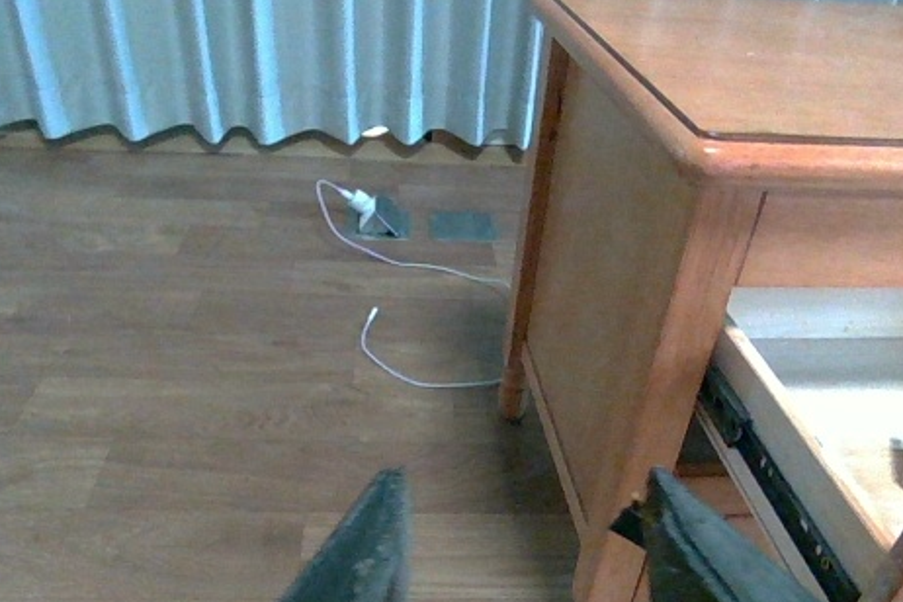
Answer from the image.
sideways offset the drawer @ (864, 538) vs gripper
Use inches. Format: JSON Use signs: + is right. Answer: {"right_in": 7.2}
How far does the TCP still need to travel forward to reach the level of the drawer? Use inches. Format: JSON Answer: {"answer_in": 7.1}
